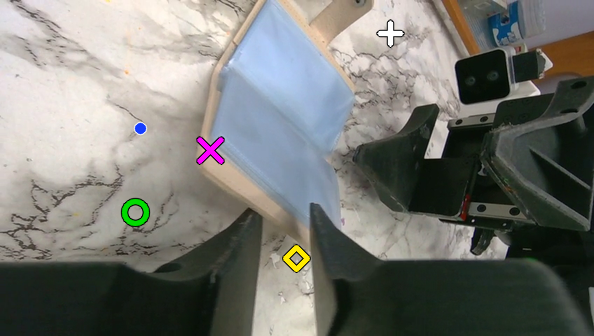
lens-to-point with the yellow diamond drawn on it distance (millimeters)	202
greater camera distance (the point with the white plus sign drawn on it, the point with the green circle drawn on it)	point with the white plus sign drawn on it
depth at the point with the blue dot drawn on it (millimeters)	140
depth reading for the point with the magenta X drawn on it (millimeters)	120
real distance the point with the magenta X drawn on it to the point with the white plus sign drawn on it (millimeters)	267
